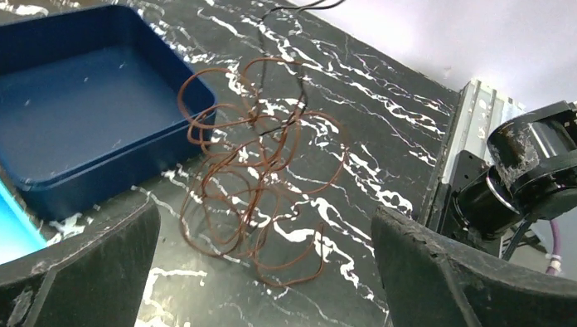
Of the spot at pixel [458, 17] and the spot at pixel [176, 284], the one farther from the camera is the spot at pixel [458, 17].
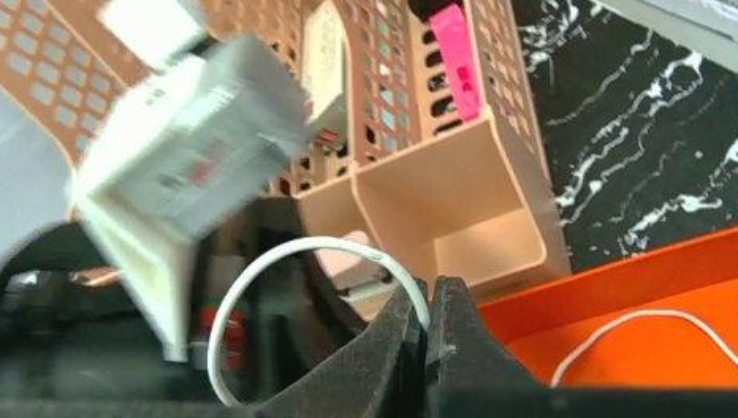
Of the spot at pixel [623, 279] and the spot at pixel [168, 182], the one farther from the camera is the spot at pixel [623, 279].
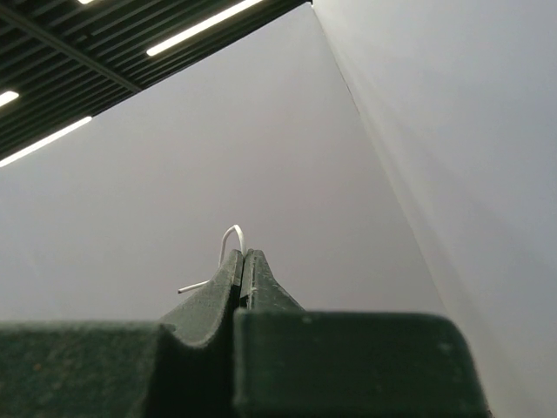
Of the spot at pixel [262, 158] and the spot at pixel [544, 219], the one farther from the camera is the spot at pixel [262, 158].
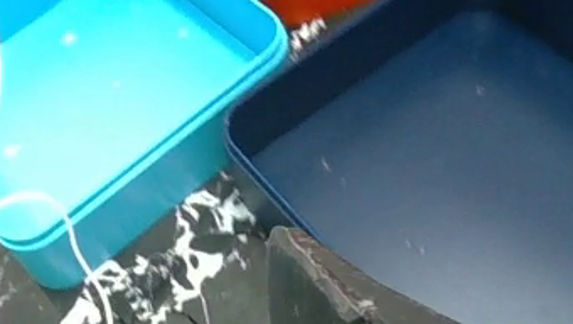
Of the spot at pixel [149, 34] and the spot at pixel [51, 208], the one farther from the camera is the spot at pixel [149, 34].
